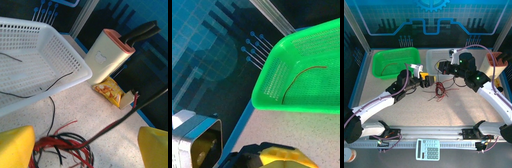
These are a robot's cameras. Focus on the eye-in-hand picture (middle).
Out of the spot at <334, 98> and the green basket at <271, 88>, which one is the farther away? The green basket at <271, 88>, it's more distant.
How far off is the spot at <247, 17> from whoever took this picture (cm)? Roughly 80.2 cm.
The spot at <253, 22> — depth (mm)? The spot at <253, 22> sits about 817 mm away.
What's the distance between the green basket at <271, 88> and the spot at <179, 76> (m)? Close to 0.301 m.
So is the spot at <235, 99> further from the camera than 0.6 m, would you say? yes
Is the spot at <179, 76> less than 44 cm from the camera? no
